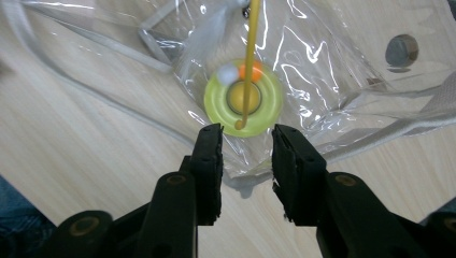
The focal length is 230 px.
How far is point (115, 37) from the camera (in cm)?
27.7
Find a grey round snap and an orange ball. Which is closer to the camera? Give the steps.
Grey round snap: pixel (402, 49), depth ≈ 31.9 cm
Orange ball: pixel (258, 69), depth ≈ 26.4 cm
Comparison: 26.4 < 31.9
Answer: orange ball
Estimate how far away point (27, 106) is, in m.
0.282
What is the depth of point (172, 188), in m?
0.068
